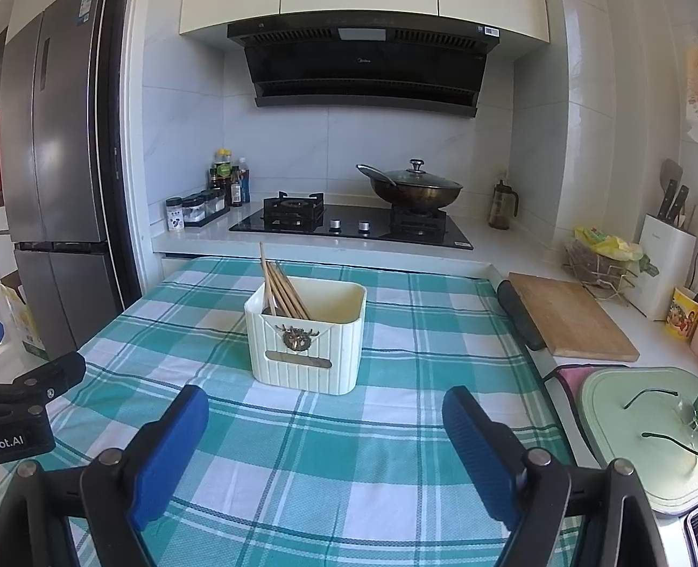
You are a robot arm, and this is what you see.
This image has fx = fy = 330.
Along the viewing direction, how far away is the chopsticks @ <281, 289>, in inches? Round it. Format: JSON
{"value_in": 20}
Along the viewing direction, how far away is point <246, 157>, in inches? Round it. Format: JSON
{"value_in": 53}
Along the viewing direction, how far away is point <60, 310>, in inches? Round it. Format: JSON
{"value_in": 42}
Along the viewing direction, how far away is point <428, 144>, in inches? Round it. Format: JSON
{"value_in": 50}
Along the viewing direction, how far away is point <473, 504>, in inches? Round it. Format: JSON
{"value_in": 12}
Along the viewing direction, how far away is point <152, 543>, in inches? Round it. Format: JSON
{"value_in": 8}
